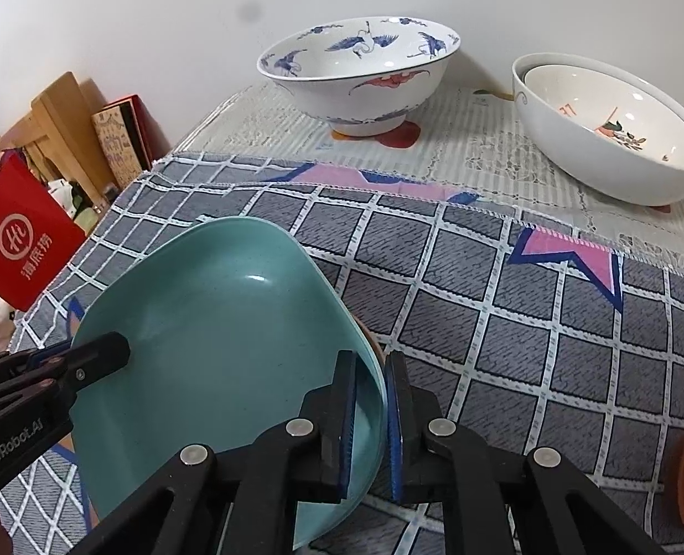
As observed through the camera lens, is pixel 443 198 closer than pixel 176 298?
No

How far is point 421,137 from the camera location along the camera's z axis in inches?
10.90

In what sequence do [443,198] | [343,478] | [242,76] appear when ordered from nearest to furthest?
1. [343,478]
2. [443,198]
3. [242,76]

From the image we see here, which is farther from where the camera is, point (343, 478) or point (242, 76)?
point (242, 76)

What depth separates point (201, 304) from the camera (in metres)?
0.155

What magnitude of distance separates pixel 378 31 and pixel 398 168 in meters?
0.186

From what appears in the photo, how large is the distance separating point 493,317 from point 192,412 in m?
0.159

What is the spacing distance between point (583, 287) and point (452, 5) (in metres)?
0.308

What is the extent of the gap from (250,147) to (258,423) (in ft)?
0.878

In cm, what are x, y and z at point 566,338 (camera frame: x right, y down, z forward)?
(12.2, 3.4, 15.5)

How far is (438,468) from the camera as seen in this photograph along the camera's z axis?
0.065 m

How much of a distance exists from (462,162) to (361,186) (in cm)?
8.8

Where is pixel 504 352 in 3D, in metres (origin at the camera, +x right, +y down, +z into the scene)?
(0.083, 0.039, 0.159)

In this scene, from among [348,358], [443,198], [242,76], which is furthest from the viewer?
[242,76]

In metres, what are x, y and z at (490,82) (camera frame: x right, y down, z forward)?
(0.161, -0.219, 0.310)

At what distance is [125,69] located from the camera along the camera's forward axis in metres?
0.465

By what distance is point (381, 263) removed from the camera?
0.649ft

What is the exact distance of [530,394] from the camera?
14.4 cm

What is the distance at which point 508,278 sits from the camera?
17.9cm

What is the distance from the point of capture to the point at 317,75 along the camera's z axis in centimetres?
31.4

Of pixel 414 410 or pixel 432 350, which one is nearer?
pixel 414 410

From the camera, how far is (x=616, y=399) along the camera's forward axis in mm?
128

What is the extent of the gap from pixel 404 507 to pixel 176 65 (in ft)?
2.057
